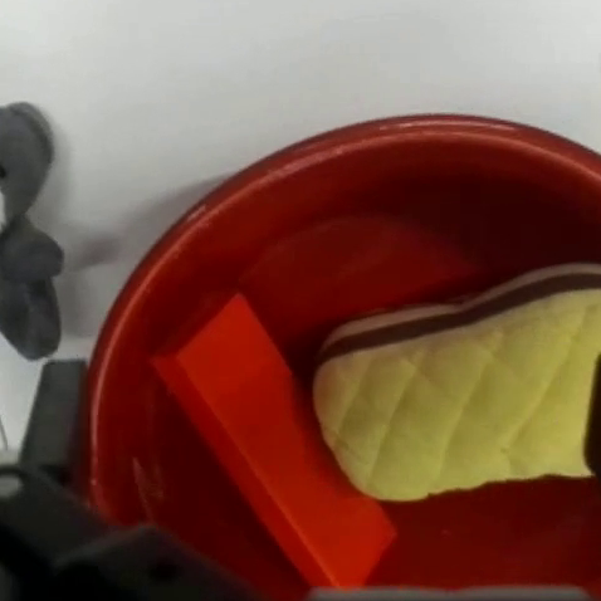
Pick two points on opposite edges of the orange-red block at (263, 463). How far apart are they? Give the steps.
True size ≈ 2.7 cm
Endpoints: (234, 483), (315, 429)
Apparent size = √((315 − 234)² + (483 − 429)²) = 97 px
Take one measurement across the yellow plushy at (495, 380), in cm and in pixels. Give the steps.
True size ≈ 4.7 cm
Endpoints: (472, 297), (523, 481)
Apparent size = √((523 − 472)² + (481 − 297)²) = 191 px
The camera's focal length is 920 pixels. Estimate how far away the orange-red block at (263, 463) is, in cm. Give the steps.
Depth = focal length × true size ÷ apparent size = 920 × 2.7 ÷ 97 = 25.6 cm
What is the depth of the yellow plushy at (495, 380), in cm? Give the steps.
Depth = focal length × true size ÷ apparent size = 920 × 4.7 ÷ 191 = 22.6 cm
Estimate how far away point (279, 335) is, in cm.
27.3
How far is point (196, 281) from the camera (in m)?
0.246
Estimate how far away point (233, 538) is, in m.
0.261
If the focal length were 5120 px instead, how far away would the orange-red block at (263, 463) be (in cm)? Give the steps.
Depth = focal length × true size ÷ apparent size = 5120 × 2.7 ÷ 97 = 142.5 cm
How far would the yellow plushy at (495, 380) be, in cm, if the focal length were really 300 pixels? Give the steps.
Depth = focal length × true size ÷ apparent size = 300 × 4.7 ÷ 191 = 7.4 cm
